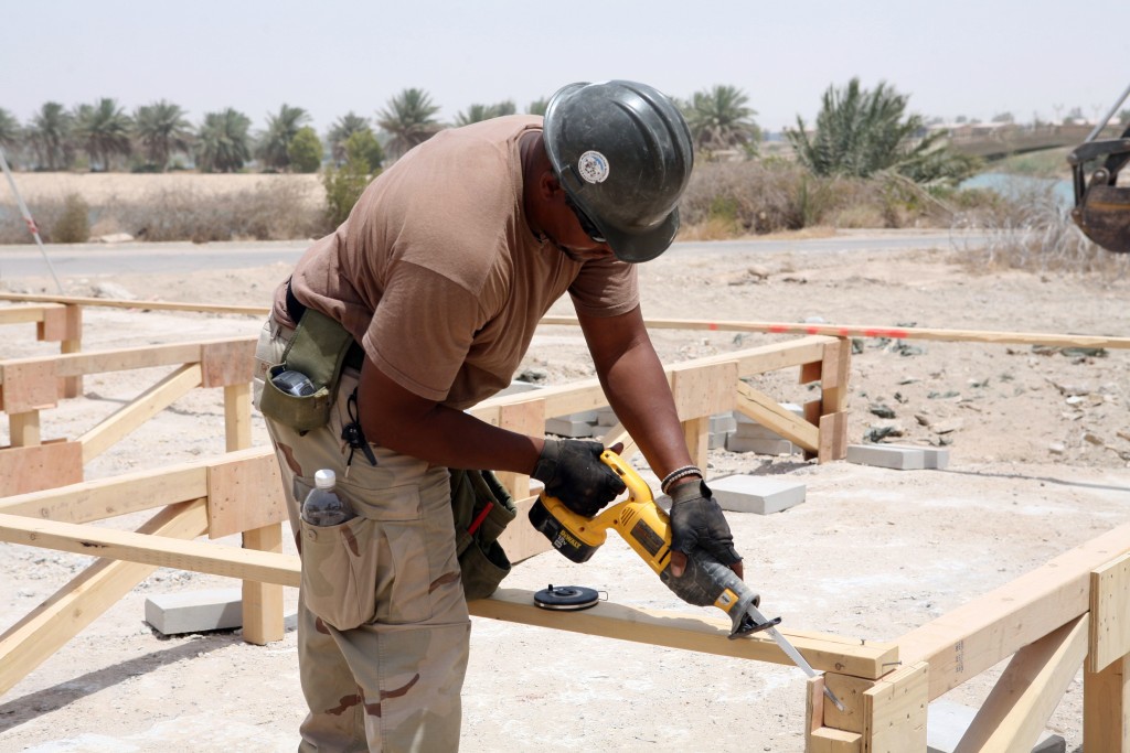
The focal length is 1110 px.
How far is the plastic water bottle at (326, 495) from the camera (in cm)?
221.5
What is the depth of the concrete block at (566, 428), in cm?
800.8
